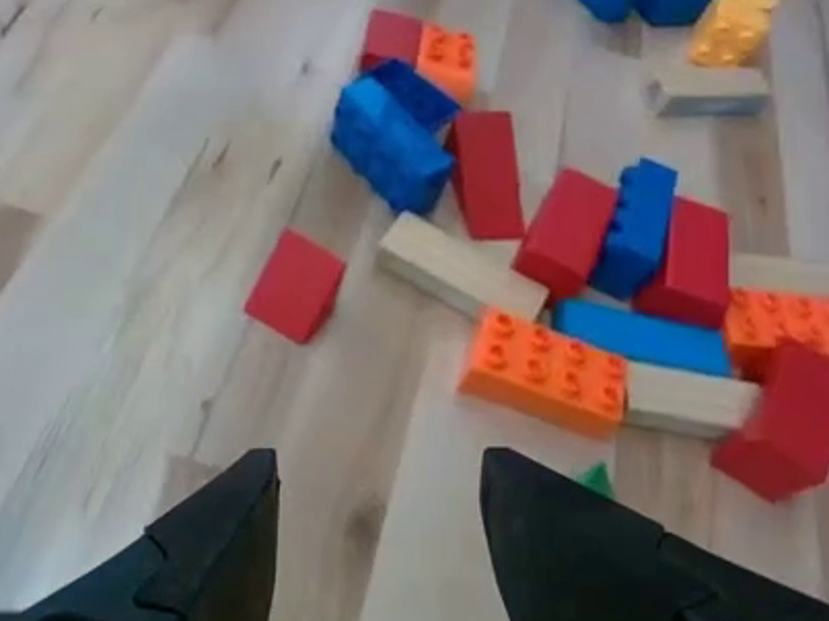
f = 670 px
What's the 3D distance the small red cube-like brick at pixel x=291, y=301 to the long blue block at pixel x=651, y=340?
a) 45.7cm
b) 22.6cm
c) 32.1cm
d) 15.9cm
d
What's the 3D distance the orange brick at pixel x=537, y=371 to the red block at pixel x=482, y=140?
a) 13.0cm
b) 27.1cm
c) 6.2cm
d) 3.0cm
a
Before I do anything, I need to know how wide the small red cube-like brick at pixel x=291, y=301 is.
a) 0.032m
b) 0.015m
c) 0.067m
a
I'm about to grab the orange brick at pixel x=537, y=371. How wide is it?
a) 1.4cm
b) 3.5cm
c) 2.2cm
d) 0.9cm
b
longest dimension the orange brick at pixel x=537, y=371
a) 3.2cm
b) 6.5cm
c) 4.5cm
b
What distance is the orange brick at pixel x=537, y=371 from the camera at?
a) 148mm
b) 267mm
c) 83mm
b
